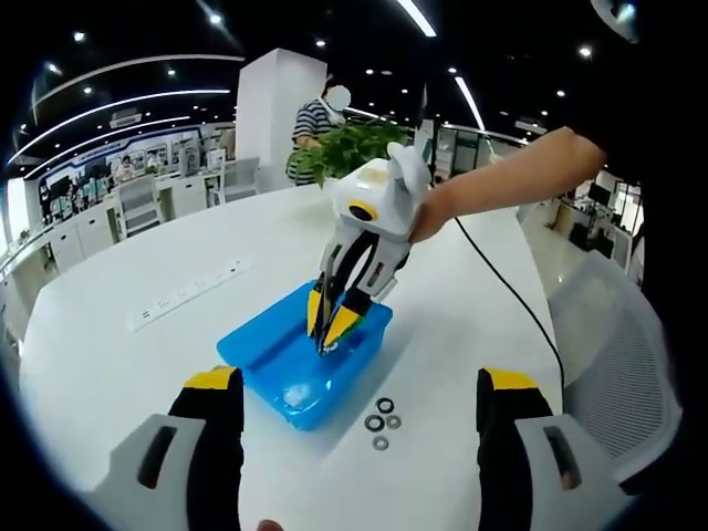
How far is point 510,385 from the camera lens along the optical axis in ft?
0.25

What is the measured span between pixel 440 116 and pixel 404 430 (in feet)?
19.73

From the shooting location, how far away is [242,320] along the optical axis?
30.1 cm

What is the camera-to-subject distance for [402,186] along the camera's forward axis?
18.8 centimetres

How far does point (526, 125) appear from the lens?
11.570ft

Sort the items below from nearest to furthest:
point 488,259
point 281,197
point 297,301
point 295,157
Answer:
point 297,301 < point 488,259 < point 295,157 < point 281,197

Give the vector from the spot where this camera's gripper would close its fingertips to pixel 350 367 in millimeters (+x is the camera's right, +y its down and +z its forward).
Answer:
(-12, 39, 95)

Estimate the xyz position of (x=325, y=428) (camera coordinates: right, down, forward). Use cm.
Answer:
(-3.1, 15.3, 18.1)

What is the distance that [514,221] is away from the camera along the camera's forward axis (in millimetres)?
999

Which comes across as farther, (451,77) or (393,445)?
(451,77)

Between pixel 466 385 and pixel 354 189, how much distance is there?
0.24 metres

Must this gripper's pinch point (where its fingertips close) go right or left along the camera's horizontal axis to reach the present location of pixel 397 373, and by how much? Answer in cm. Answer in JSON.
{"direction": "right", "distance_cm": 4.1}

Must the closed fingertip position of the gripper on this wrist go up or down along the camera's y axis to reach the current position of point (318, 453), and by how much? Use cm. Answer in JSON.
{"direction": "down", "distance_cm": 10.7}

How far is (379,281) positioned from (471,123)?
241.08 inches

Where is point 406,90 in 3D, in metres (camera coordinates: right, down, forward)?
(0.989, -3.647, 3.761)

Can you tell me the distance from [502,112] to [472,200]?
5455 mm

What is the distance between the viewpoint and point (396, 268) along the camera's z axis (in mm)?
229

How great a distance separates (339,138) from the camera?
62.0 centimetres

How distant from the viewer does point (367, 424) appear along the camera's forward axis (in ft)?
0.61

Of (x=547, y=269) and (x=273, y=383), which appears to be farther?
(x=547, y=269)

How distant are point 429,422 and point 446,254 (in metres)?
0.42

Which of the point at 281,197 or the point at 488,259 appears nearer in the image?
the point at 488,259

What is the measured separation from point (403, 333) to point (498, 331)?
15.8 centimetres

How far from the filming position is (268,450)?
149 millimetres

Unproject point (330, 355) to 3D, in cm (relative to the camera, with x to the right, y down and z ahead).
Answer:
(-3.4, 10.6, 26.1)

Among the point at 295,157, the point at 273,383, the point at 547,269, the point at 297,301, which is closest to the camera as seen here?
the point at 273,383

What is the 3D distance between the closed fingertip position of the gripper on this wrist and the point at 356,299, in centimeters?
11.2
